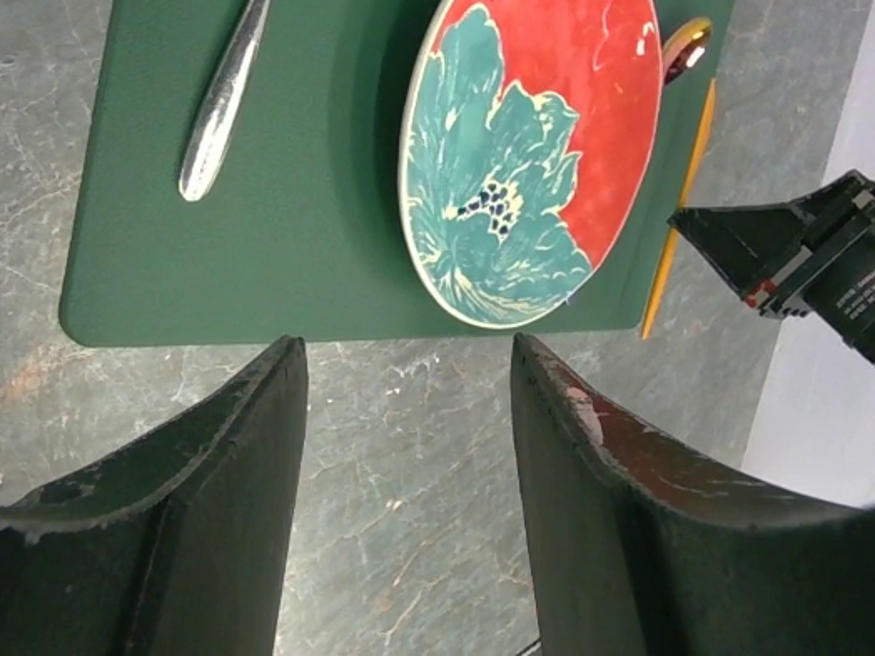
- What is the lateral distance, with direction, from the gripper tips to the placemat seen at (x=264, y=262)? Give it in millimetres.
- Should be 62 millimetres left.
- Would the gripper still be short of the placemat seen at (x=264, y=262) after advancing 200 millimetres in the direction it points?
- no
